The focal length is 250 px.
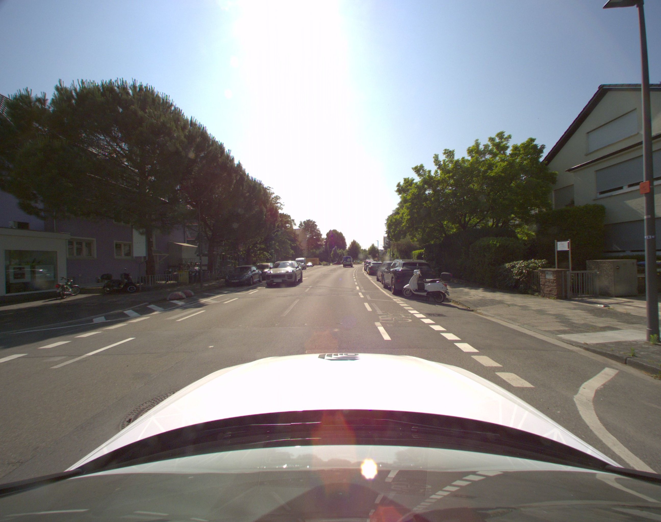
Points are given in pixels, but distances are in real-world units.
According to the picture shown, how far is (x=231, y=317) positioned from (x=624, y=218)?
1743cm

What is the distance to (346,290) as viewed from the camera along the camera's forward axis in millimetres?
12735

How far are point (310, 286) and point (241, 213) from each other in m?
9.35

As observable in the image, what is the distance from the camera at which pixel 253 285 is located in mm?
17763

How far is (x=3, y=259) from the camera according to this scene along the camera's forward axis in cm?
1186

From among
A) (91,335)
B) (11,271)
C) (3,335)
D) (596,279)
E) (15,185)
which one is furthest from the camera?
(11,271)

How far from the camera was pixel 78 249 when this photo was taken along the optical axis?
1655 centimetres

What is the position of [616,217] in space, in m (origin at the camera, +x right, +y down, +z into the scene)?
(13.52, -2.01, 11.88)

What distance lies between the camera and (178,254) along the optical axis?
83.6ft

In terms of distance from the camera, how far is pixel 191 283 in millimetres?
19499

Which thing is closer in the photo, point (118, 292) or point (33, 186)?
point (33, 186)

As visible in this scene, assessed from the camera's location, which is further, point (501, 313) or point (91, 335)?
point (501, 313)

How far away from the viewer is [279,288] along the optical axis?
14800mm

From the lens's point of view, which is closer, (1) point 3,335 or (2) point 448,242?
(1) point 3,335

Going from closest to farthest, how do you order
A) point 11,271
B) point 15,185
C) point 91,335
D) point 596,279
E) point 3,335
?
point 91,335
point 3,335
point 596,279
point 15,185
point 11,271

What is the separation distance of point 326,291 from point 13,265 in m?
17.4

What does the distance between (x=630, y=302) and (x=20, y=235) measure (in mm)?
25224

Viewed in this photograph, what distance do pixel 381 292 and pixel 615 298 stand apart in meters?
7.80

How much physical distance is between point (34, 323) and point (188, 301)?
14.0 ft

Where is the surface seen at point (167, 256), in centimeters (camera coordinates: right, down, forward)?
(-1715, -32, 2536)

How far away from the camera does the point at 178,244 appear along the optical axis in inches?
1003

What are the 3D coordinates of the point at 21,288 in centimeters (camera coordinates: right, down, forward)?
(-1771, 159, 1396)

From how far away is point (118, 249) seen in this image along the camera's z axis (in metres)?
21.6
